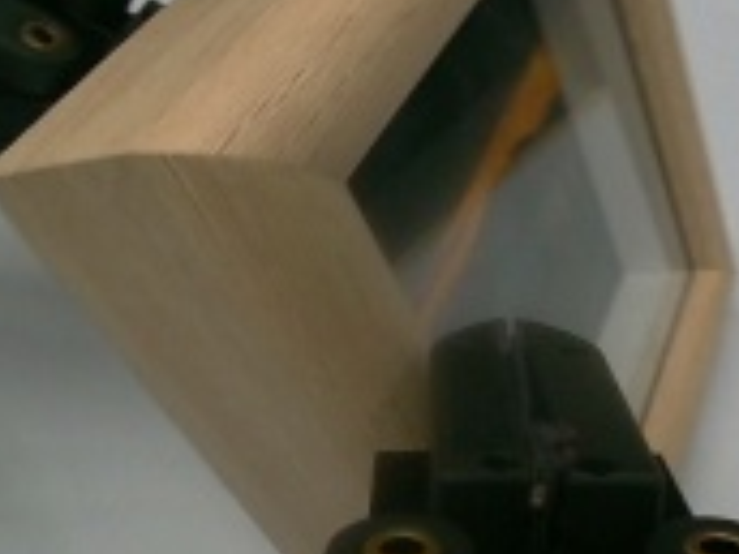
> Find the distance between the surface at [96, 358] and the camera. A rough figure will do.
About 22 cm.
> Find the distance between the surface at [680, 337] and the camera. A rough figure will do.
About 20 cm.
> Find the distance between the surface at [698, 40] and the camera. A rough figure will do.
About 30 cm.
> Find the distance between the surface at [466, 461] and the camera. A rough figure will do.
About 8 cm.
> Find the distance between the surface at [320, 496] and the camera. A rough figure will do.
About 11 cm.
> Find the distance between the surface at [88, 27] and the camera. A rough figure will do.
About 14 cm.
